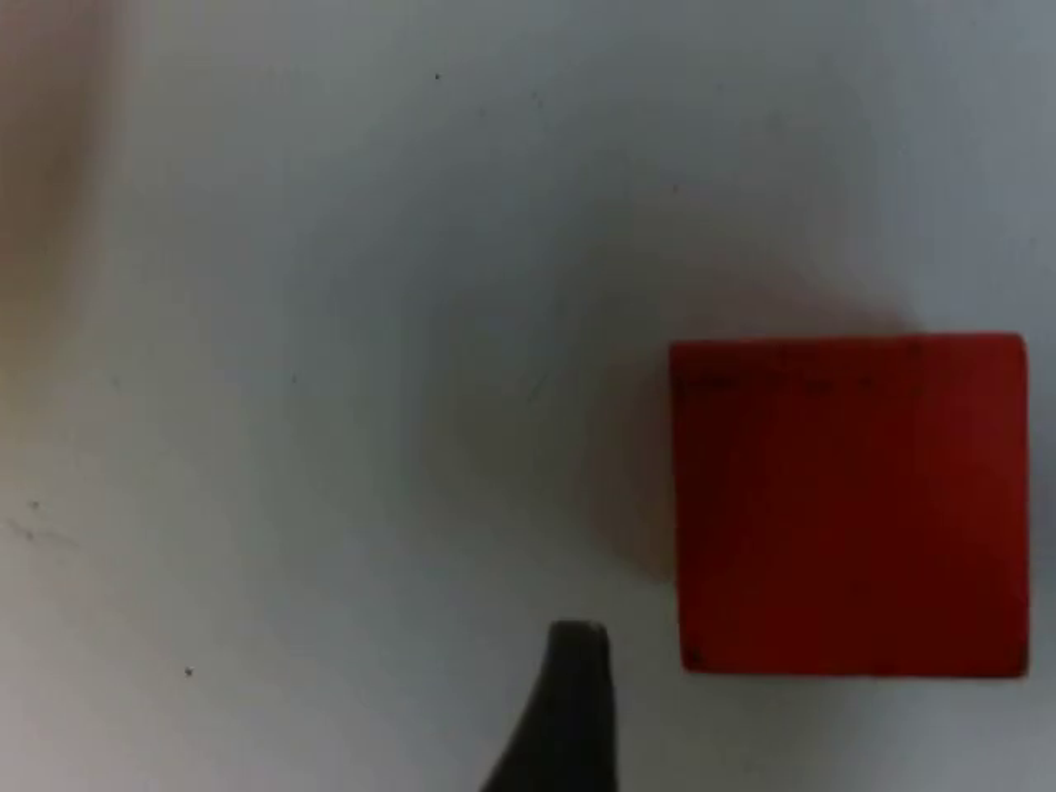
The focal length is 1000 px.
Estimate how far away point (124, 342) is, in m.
0.213
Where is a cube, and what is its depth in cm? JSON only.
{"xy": [850, 505], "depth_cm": 14.6}
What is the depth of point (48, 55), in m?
0.212
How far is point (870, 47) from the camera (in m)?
0.188
